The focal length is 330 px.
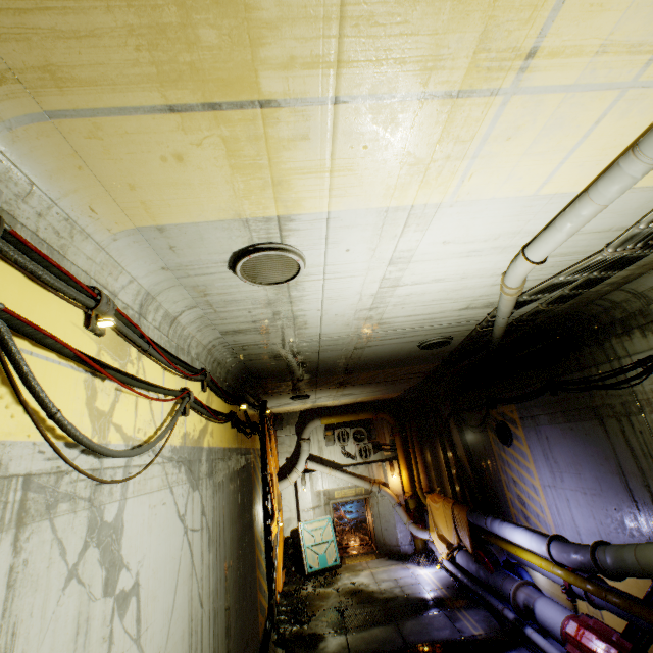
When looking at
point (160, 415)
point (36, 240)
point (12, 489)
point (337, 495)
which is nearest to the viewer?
point (12, 489)

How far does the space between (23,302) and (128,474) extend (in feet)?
6.05

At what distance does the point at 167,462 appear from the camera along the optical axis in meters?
3.97

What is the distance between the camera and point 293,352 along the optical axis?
23.8 ft

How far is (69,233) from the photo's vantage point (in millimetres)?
2570

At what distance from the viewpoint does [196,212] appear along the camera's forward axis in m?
2.86

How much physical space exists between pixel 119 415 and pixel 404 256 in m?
3.50

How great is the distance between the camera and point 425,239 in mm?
3725

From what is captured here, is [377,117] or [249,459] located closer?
[377,117]

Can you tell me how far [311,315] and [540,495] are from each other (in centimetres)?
913

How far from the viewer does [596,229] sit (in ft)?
13.1

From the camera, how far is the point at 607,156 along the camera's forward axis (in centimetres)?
288

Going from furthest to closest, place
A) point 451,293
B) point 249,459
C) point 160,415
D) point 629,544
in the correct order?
point 249,459
point 629,544
point 451,293
point 160,415

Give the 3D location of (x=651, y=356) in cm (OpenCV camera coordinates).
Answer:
(590, 55, 593)

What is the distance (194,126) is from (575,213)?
3571 millimetres

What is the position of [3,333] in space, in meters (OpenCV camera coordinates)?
(-1.79, 0.04, 1.81)

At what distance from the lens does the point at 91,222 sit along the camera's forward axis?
105 inches

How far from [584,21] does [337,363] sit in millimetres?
7528

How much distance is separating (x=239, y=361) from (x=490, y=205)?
576 centimetres

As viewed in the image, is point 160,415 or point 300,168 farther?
point 160,415

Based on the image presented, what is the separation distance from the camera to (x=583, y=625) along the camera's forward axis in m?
7.06

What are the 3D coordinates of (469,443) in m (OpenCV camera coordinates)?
(5.85, 4.77, 13.33)
